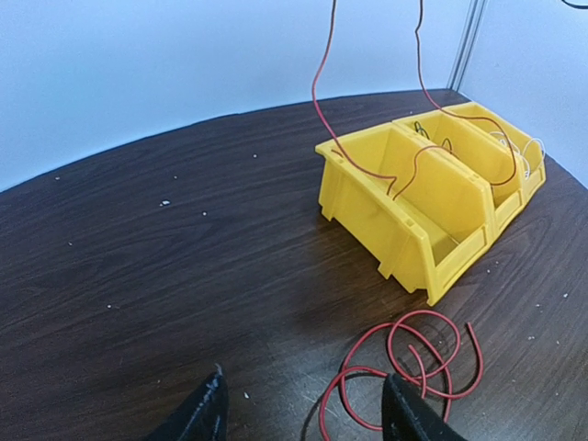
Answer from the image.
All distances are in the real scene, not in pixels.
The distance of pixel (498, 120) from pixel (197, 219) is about forty-nine centimetres.
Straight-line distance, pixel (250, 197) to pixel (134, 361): twenty-two centimetres.
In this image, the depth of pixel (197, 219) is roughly thirty-three centimetres.
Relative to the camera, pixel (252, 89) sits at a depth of fifty-one centimetres.
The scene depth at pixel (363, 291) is twenty-eight centimetres.
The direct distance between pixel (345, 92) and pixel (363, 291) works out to forty-nine centimetres.
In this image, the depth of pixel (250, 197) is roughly thirty-six centimetres.
